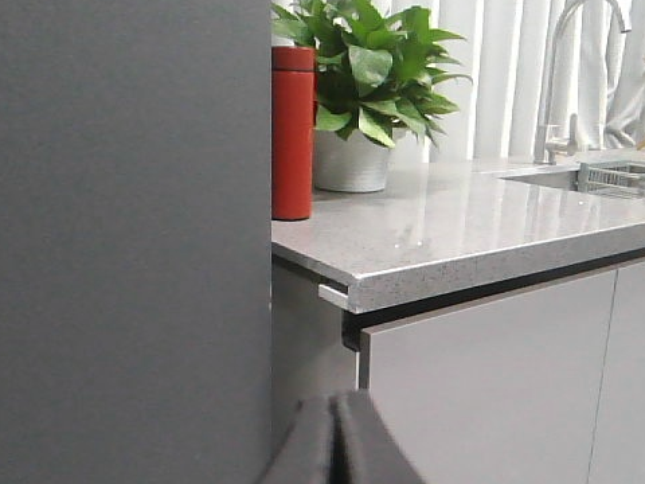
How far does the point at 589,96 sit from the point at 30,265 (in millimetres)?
1836

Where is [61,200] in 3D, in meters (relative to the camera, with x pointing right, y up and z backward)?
(-0.164, 0.026, -0.420)

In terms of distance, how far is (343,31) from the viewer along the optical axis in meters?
1.103

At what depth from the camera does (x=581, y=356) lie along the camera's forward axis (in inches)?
37.84

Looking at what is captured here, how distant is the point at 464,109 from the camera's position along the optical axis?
1619 mm

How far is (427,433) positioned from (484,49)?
3.703ft

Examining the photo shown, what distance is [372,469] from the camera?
0.085m

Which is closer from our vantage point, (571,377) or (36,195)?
(36,195)

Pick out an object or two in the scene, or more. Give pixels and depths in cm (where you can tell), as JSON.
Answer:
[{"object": "dark grey panel", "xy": [75, 217]}, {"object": "potted plant", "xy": [364, 81], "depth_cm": 102.2}, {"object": "red bottle", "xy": [293, 129], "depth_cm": 89.4}, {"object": "sink tap", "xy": [550, 79]}]

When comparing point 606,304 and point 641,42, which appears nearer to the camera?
point 606,304

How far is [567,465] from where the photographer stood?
1003 millimetres

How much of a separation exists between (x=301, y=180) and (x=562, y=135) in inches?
40.31

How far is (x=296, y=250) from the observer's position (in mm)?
770

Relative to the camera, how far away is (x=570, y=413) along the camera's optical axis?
97.6 centimetres

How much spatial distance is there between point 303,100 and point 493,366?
430 mm

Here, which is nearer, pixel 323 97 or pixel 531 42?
pixel 323 97

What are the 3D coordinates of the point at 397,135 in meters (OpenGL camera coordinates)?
(0.133, 0.191, -1.175)

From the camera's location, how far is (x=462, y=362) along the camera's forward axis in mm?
800
